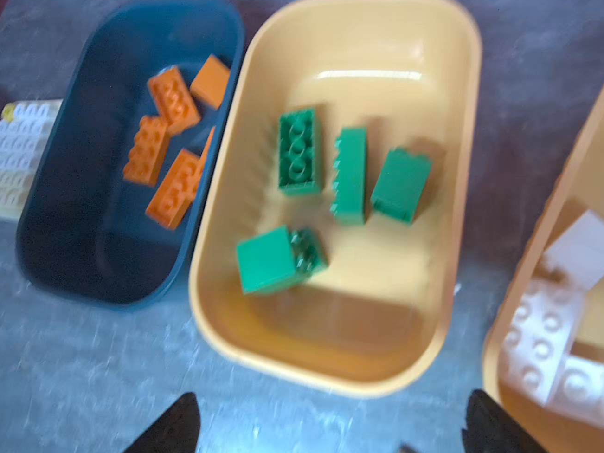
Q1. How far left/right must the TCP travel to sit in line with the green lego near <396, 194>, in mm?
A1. 46 mm right to line up with the green lego near <396, 194>.

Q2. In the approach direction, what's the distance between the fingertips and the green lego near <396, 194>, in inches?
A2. That'd be 5.7 in.

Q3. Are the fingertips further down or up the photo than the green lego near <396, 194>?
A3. The fingertips are further down in the photo.

